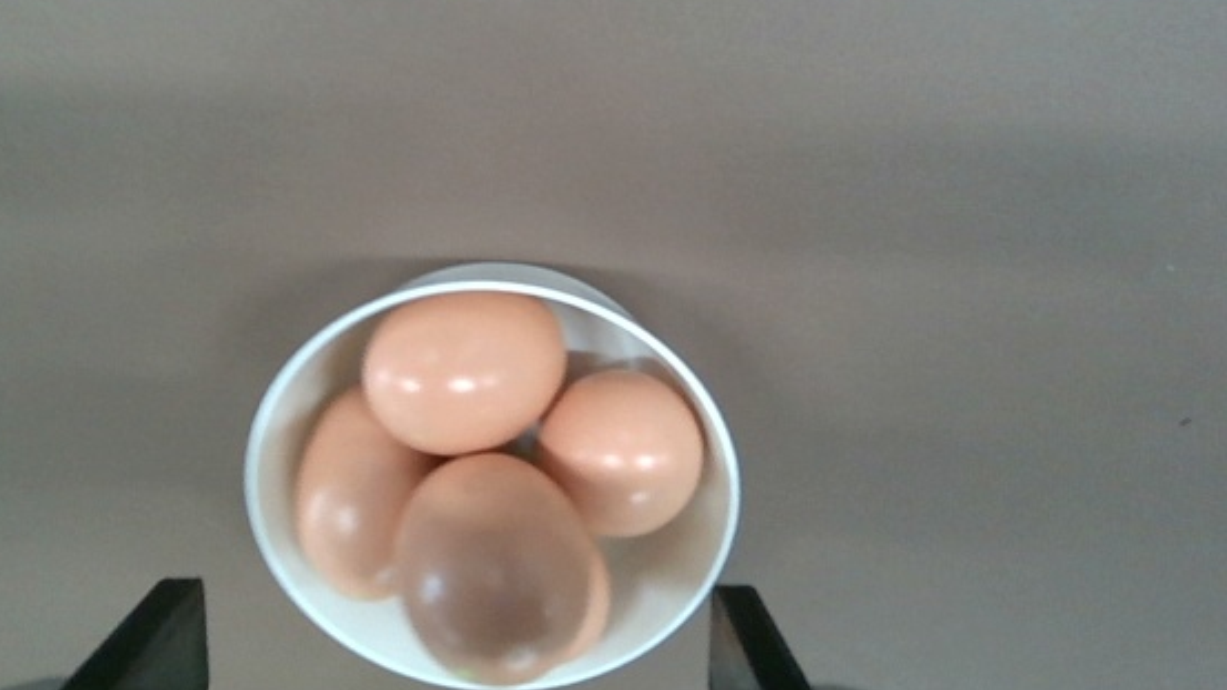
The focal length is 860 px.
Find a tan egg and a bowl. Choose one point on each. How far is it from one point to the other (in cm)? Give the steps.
Tan egg: pixel (464, 369), depth ≈ 20.2 cm
Bowl: pixel (666, 569), depth ≈ 23.1 cm
Offset across the image ≈ 7.7 cm
Depth offset = 23.1 - 20.2 = 2.9 cm
Total distance = √(offset across the image² + depth offset²) = √(7.7² + 2.9²) = 8.2 cm
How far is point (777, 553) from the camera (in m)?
0.267
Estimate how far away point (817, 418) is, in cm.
25.0
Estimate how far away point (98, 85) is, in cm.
22.2
